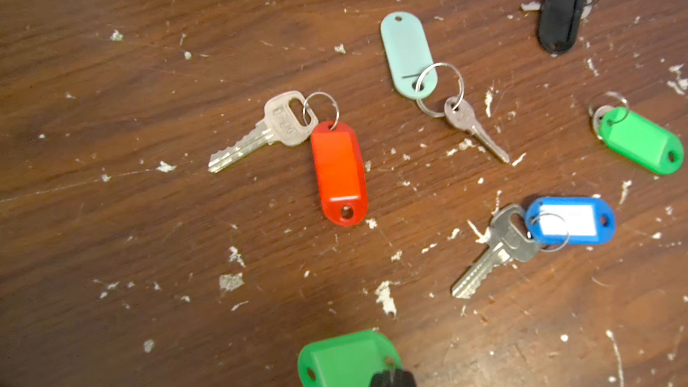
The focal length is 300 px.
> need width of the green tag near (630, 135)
2.4 cm.
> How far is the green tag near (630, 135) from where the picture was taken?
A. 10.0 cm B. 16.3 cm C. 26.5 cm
B.
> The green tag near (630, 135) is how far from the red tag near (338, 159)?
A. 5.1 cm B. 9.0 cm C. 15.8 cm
C.
